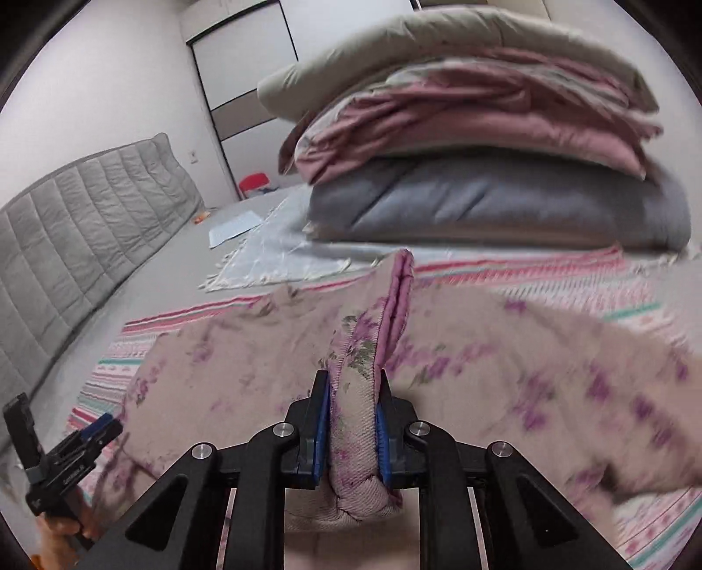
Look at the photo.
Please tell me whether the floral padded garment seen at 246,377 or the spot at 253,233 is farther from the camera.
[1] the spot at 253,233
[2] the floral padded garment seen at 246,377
[1]

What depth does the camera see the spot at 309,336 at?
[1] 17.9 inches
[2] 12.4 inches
[2]

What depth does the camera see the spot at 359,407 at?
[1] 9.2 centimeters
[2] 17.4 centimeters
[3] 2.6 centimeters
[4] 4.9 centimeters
[1]

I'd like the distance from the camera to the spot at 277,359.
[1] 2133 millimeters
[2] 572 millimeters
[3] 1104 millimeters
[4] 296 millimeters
[4]

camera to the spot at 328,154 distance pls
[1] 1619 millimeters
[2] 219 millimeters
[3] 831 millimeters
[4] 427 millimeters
[4]

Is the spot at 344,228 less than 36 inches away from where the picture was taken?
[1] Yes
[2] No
[1]

